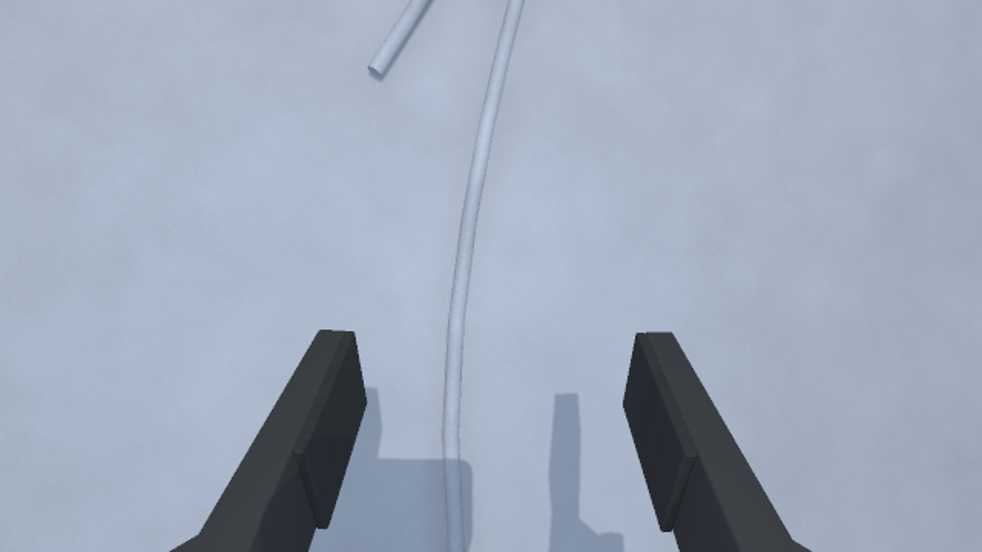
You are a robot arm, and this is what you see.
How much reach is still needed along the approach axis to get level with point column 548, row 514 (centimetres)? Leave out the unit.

2.5

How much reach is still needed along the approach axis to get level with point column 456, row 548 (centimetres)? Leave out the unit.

1.2

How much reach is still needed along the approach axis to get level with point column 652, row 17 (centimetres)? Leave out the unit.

13.6

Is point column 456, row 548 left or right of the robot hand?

left

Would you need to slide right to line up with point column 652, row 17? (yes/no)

yes

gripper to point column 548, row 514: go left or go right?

right

